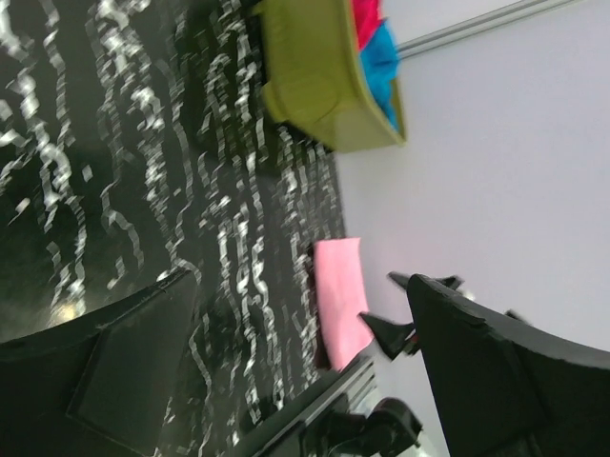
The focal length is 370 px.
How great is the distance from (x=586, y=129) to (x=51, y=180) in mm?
907

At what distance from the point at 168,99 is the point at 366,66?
0.430 m

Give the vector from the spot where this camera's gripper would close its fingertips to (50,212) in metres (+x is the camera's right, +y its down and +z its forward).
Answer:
(-0.192, -0.034, 0.129)

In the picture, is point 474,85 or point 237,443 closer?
point 237,443

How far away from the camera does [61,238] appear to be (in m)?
0.283

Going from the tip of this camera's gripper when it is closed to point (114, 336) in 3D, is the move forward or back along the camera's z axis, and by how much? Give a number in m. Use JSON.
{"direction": "back", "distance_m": 0.062}

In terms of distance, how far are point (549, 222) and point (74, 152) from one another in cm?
83.7

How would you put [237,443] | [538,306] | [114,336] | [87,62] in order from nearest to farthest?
[114,336]
[87,62]
[237,443]
[538,306]

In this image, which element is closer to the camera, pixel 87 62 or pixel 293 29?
pixel 87 62

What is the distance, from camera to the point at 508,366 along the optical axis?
0.077m

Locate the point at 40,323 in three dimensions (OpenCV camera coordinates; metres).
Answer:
(-0.188, 0.065, 0.260)

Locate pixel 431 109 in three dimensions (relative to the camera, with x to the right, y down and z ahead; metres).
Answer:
(0.296, -0.290, 0.876)

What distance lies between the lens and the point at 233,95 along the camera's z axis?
536 millimetres

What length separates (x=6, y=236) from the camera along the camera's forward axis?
25.0 centimetres

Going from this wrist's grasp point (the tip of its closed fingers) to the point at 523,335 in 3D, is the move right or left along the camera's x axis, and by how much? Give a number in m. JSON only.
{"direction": "right", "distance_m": 0.053}

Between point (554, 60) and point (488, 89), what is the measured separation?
0.132 meters

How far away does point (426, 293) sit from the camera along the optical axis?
12.9cm

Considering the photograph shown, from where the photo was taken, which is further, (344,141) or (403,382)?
(403,382)

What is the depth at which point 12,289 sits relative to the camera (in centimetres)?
24.8

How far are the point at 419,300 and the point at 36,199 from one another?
0.280 m

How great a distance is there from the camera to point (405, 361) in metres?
0.893

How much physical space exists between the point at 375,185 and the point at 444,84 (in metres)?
0.283

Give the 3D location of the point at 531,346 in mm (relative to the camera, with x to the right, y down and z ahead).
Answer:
(48, 24, 78)

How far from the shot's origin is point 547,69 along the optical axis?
77.8 centimetres

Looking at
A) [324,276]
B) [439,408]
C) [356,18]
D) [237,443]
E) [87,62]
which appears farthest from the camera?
[324,276]

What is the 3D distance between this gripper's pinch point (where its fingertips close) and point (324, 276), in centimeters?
55.3

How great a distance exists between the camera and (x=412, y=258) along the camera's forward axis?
0.882 m
